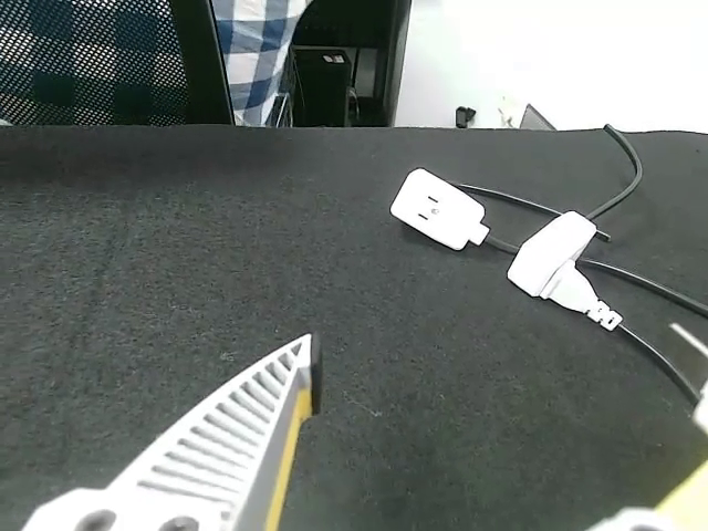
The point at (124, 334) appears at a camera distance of 22.9 cm.
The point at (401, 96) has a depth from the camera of 152.2 cm.
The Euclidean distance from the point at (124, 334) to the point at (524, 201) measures 25.5 cm.
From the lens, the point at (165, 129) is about 37.5 cm away.
